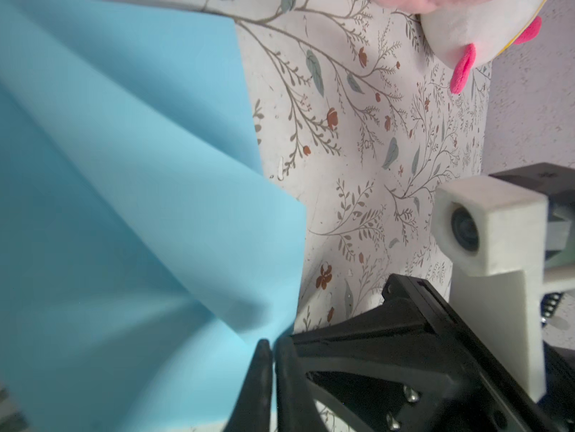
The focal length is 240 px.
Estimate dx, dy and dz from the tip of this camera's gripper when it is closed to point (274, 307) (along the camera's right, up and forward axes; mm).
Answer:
(-2, 6, 32)

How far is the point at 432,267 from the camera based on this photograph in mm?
344

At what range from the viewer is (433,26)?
0.20 meters

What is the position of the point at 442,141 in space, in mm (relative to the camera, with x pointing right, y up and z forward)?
(196, 88, 315)

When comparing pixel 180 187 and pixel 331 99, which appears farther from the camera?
pixel 331 99

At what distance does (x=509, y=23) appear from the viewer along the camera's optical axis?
183 mm

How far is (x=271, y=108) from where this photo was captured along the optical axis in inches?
4.51

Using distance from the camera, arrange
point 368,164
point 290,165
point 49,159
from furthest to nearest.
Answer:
1. point 368,164
2. point 290,165
3. point 49,159

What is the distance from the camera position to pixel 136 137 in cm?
7.4

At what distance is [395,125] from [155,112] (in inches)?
7.73

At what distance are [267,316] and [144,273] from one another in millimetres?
64

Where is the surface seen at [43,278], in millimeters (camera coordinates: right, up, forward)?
(-68, -16, 64)

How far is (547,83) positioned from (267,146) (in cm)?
66.9

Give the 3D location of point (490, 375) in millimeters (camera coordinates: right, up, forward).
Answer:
(92, -67, 114)

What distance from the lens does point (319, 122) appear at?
140 millimetres

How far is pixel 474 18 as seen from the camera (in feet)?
0.59

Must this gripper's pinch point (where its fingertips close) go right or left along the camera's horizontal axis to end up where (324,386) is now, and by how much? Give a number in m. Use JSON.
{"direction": "right", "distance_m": 0.024}

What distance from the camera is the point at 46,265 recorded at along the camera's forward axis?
0.211ft

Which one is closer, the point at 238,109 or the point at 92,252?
the point at 92,252

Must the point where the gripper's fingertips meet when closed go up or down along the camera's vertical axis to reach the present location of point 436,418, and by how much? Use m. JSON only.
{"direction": "down", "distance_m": 0.036}

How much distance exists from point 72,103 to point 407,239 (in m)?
0.28

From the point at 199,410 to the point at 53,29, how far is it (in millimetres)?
133

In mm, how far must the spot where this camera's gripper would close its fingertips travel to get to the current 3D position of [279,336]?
39

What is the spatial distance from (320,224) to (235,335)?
75mm

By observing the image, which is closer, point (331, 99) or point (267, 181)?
point (267, 181)

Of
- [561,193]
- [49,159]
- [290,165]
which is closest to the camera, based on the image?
[49,159]

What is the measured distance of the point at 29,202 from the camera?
6.0cm
